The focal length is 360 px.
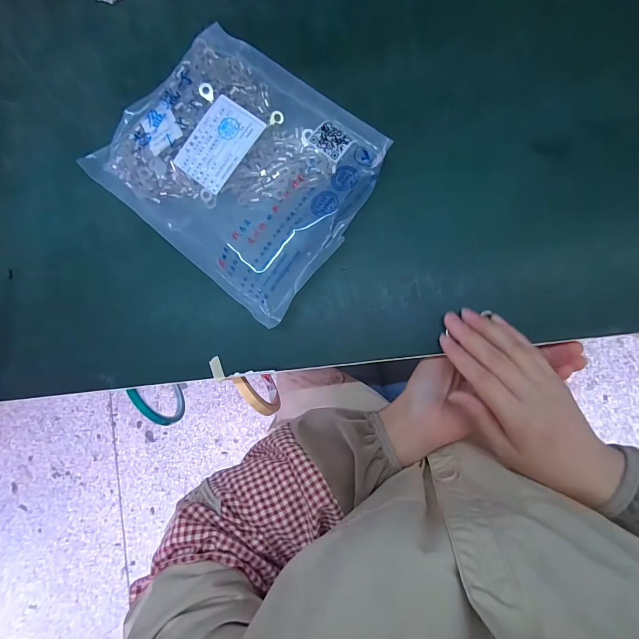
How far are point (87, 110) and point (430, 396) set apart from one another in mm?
440

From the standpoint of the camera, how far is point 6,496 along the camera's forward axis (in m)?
1.205

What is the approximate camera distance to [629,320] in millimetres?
290

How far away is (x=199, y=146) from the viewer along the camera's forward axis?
31.5 cm

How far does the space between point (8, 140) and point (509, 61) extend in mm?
502

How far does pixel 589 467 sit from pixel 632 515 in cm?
3.9

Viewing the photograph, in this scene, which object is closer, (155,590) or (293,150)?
(155,590)

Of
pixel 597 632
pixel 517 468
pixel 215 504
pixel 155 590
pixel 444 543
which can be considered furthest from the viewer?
pixel 215 504

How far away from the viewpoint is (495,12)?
31.9 centimetres

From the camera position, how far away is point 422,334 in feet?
1.010

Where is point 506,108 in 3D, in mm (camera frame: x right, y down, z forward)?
(162, -183, 310)

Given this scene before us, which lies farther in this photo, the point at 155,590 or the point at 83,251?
the point at 83,251

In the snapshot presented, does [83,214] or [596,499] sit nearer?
[596,499]

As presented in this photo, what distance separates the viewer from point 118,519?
1154mm

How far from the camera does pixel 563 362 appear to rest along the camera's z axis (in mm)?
292

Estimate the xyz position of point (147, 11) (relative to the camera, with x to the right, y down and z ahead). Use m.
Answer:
(-0.174, -0.313, 0.363)

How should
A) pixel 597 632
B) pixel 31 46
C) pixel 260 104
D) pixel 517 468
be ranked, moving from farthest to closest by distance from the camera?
pixel 31 46, pixel 260 104, pixel 517 468, pixel 597 632

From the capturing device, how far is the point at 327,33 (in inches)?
13.26

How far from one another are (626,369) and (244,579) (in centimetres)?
111.7

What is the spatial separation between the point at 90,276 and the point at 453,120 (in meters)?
0.376

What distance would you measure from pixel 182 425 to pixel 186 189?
945 millimetres

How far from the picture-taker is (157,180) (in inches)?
13.40

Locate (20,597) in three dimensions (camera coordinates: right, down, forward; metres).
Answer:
(-0.979, 0.908, 1.168)
